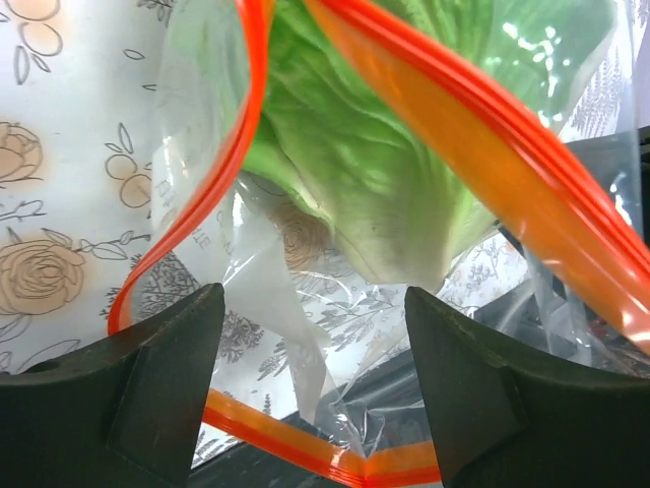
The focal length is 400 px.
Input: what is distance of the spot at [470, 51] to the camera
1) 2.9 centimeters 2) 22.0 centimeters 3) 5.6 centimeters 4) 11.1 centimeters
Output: 4
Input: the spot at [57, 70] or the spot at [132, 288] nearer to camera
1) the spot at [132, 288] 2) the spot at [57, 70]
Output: 2
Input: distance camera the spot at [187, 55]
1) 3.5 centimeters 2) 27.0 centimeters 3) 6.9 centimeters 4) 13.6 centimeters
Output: 4
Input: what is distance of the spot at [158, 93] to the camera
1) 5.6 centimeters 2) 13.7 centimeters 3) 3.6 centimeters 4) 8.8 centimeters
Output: 2
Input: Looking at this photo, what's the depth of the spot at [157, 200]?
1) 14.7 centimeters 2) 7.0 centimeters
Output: 1
